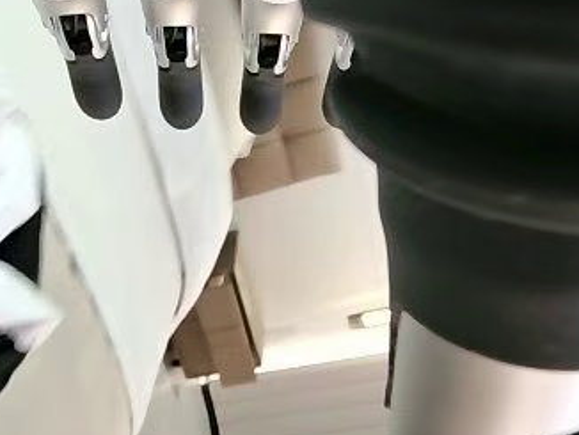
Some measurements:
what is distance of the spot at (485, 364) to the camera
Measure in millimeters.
77 mm
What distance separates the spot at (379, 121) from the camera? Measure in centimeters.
6.4 cm
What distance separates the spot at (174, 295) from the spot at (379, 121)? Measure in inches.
34.8 in
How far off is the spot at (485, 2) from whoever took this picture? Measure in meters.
0.052 m
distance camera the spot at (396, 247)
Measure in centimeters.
7.5 cm
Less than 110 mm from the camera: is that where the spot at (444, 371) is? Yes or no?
Yes
